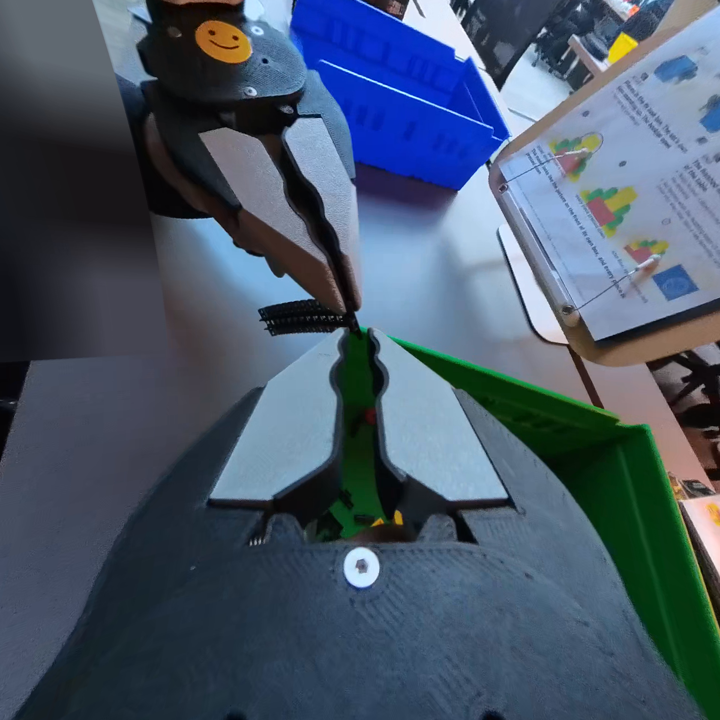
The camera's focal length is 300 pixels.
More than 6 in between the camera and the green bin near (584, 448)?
yes

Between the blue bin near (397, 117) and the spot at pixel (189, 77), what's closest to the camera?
the spot at pixel (189, 77)

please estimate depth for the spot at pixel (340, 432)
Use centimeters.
approximately 8.1 cm

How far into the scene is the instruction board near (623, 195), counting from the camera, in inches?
approximately 13.4 in

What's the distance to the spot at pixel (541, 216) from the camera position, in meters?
approximately 0.384 m

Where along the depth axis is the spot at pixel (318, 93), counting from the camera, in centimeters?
approximately 16.3 cm

